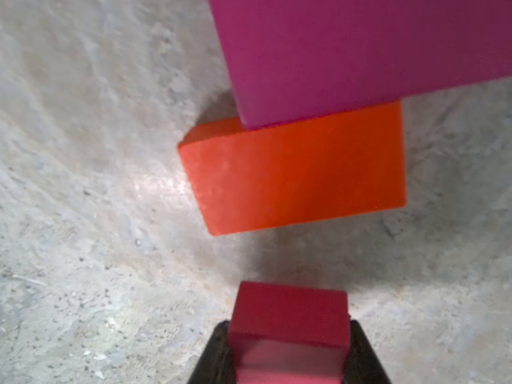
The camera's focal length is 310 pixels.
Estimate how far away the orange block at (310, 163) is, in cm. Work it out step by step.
Real size ≈ 5.1 cm
Opposite edges: (190, 181), (403, 150)
Size in pixels = √((403 − 190)² + (181 − 150)²) = 215 px
Distance = focal length × real size / size in pixels = 310 × 5.1 / 215 = 7.4 cm
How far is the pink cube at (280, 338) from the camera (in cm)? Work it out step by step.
Real size ≈ 3.1 cm
Opposite edges: (228, 333), (349, 346)
Size in pixels = √((349 − 228)² + (346 − 333)²) = 122 px
Distance = focal length × real size / size in pixels = 310 × 3.1 / 122 = 7.9 cm
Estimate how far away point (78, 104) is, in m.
0.083
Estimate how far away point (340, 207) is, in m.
0.078
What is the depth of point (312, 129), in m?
0.069
